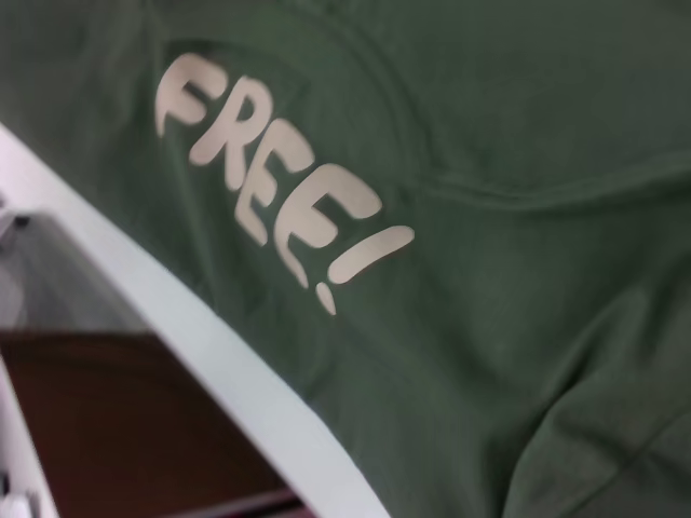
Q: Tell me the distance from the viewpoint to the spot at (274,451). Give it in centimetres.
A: about 28.8 cm
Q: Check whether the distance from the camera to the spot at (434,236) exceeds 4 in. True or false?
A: true
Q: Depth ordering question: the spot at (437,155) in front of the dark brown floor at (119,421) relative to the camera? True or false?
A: true
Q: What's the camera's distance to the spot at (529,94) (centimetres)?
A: about 22.2 cm
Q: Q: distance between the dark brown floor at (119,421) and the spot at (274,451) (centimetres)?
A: about 50.6 cm
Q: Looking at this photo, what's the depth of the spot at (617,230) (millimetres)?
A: about 199 mm
